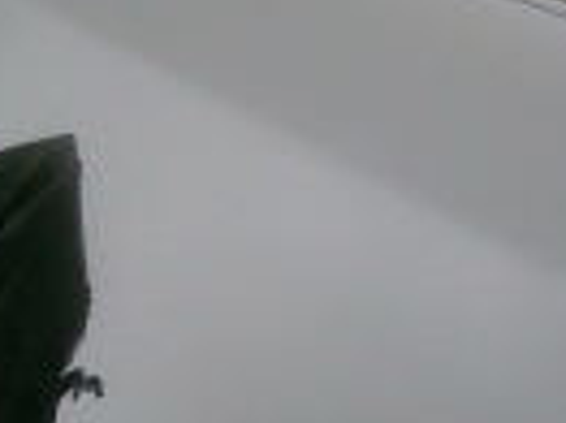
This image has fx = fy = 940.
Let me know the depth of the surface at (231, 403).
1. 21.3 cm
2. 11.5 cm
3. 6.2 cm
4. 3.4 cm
1
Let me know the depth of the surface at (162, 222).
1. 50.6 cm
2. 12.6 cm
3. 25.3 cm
3
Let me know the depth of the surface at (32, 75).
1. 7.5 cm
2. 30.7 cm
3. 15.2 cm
2
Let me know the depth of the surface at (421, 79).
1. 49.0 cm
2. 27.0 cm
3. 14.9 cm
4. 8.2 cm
2
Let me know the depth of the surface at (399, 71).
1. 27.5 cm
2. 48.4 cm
1
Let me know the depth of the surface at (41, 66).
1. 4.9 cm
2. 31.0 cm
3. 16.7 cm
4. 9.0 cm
2
